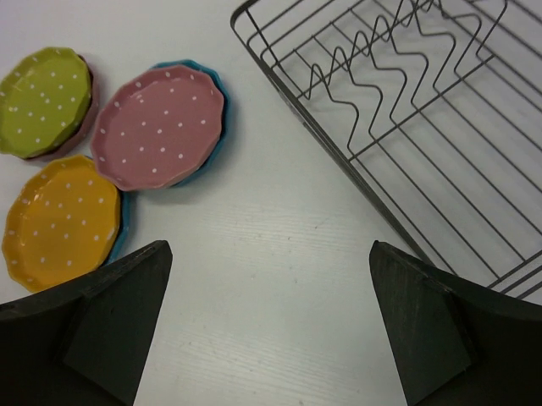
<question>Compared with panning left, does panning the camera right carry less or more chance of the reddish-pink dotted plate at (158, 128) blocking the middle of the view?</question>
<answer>less</answer>
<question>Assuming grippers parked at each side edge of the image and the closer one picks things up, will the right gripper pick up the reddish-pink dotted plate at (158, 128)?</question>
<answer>no</answer>
